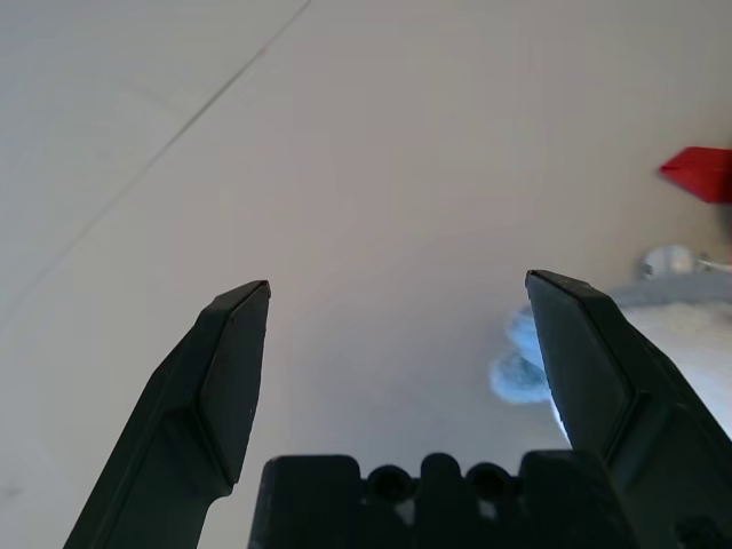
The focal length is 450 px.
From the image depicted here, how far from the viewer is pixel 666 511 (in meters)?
0.070

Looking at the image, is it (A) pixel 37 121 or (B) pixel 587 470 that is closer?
(B) pixel 587 470

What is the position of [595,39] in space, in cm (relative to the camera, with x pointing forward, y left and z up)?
(24.6, -12.5, 13.0)

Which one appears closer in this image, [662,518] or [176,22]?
[662,518]

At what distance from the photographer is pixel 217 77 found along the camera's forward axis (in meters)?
0.324

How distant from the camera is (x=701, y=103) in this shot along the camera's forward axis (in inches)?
8.32

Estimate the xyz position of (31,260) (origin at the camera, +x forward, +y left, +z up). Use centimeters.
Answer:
(29.3, 21.8, 1.1)

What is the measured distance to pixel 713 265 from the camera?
17.9cm

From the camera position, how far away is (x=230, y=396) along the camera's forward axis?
92 mm

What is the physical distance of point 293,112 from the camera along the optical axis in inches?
11.26

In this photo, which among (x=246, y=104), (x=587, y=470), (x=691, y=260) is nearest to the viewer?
(x=587, y=470)

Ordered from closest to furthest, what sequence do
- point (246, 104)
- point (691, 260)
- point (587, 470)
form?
point (587, 470) → point (691, 260) → point (246, 104)

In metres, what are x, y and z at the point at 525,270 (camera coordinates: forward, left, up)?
(0.200, -0.070, 0.003)

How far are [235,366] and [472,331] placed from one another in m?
0.122

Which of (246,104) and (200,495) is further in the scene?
(246,104)

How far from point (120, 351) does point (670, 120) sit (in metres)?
0.298

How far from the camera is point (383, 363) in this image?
0.650 feet

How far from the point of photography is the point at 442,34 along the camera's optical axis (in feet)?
0.921

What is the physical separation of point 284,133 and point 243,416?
21.8 cm

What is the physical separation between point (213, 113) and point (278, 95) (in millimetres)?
49

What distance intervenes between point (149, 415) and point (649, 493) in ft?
0.274

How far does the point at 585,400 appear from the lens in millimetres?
91

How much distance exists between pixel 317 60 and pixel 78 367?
0.781 ft
